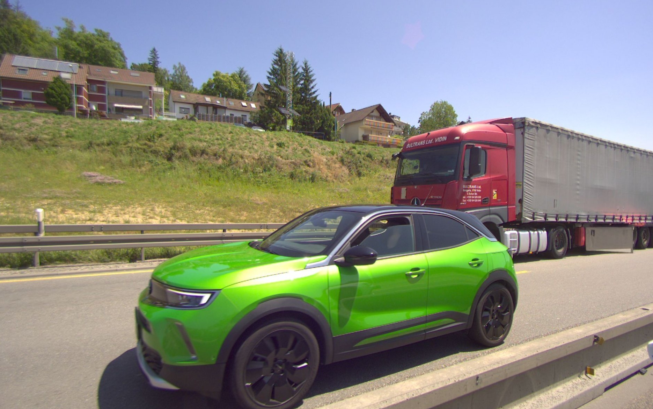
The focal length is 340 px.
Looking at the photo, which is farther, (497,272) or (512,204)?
(512,204)

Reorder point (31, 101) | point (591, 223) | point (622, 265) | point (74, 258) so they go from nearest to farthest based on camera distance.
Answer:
point (74, 258) → point (622, 265) → point (591, 223) → point (31, 101)

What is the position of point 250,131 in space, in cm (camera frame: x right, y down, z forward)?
(-804, -745, 3664)

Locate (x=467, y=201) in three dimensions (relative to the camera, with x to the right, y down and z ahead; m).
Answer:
(3.58, -0.07, 8.71)

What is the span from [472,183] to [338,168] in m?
28.2

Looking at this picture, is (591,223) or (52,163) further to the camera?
(52,163)

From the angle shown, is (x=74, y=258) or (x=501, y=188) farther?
(x=501, y=188)

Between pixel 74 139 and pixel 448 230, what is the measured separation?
126 ft

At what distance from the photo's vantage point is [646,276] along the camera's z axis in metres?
7.52

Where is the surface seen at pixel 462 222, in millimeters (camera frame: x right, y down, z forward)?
(1515, 196, 3806)

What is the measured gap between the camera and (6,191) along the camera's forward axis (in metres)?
17.6

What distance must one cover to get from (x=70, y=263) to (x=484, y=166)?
9.96 metres

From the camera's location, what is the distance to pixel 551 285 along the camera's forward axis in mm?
6604

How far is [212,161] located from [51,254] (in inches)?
904

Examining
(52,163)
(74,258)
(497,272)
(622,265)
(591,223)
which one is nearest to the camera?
(497,272)

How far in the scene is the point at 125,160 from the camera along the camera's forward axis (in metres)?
28.8

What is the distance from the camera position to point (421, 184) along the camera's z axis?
32.6 ft

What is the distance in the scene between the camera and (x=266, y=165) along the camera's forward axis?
31.3m

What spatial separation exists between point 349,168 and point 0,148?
31233mm

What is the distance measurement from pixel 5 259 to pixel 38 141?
30.0 m

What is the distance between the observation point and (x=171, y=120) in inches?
1423

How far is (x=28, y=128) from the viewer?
106ft

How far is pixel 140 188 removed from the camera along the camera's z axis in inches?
880
